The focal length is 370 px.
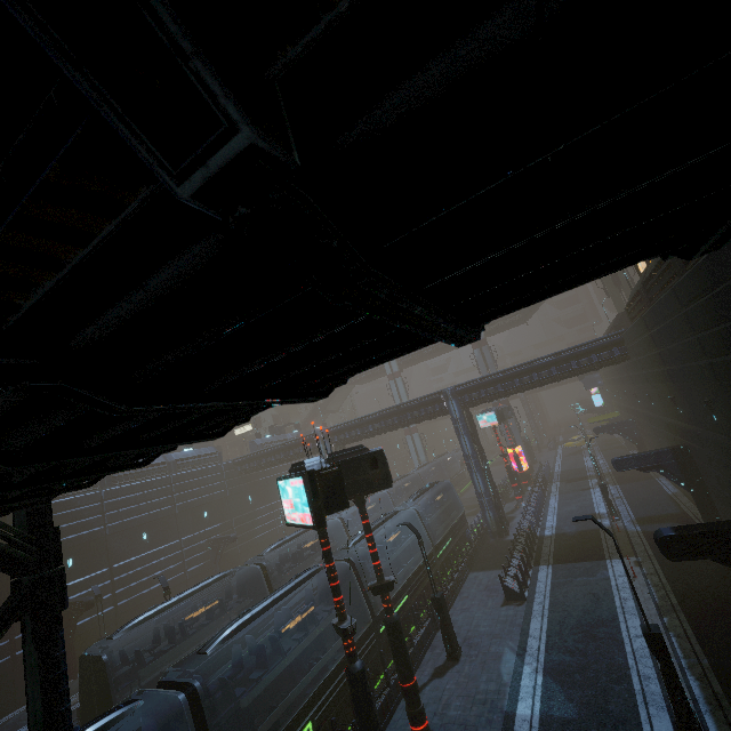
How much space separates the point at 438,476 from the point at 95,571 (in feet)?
123

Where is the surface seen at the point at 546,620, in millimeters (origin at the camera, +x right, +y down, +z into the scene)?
(8072, 11382, 16297)

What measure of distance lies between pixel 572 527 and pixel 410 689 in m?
19.8

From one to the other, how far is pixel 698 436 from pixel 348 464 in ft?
54.4

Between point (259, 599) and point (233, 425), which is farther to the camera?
point (259, 599)

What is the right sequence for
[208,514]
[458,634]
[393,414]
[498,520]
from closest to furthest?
1. [458,634]
2. [498,520]
3. [393,414]
4. [208,514]

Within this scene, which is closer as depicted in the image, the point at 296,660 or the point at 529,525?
the point at 296,660

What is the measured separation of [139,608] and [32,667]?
31352 millimetres

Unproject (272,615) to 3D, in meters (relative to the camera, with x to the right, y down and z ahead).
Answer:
(-5.07, 13.58, 19.89)

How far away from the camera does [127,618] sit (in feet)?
94.9

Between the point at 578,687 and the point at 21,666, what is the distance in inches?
1276

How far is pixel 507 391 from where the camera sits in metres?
28.5

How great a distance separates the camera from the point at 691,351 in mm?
13516

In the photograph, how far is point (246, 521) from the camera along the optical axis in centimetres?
4088

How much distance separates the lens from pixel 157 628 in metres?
16.7

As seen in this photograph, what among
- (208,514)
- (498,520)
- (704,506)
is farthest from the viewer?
(208,514)

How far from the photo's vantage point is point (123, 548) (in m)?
30.3

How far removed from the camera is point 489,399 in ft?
96.2

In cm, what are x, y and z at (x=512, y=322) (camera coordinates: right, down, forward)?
(2082, -608, 5184)

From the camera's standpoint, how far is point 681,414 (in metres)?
19.1

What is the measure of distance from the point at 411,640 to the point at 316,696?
195 inches

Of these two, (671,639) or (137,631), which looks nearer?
(671,639)

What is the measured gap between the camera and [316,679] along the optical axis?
13516 mm
